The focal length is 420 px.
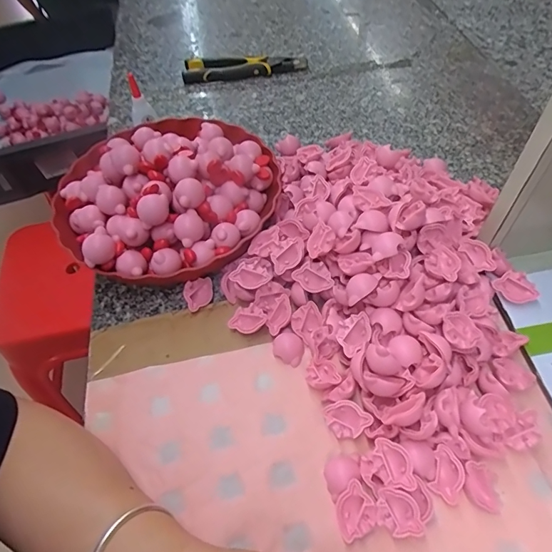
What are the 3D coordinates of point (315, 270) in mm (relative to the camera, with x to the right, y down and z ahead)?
(36, -5, 388)

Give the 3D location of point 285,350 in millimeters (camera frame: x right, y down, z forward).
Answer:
(9, 66, 375)

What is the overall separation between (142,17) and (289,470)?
767mm

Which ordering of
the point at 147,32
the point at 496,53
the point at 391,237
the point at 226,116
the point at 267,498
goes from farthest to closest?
the point at 147,32 > the point at 496,53 > the point at 226,116 > the point at 391,237 > the point at 267,498

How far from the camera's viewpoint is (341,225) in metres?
0.390

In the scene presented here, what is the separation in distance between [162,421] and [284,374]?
10.9 centimetres

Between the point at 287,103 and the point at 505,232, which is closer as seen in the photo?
the point at 505,232

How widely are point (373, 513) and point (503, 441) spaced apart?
0.377 ft

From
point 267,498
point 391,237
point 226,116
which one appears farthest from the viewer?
point 226,116

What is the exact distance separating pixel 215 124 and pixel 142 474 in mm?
386

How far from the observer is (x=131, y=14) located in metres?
0.804

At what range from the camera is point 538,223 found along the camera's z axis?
38.0 centimetres

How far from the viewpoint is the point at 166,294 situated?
43.4 cm

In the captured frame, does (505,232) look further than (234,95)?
No

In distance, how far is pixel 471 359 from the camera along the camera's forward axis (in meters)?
0.344

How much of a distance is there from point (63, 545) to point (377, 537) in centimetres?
20.5

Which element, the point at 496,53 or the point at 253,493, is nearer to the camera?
the point at 253,493

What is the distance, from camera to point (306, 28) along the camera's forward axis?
72.3 centimetres

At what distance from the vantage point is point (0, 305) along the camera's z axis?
71.5cm

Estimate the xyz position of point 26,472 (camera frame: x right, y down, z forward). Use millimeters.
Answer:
(-165, 130, 280)

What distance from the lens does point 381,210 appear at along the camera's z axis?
0.389 m

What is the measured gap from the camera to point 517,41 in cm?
67.5

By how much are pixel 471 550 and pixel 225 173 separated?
388 mm
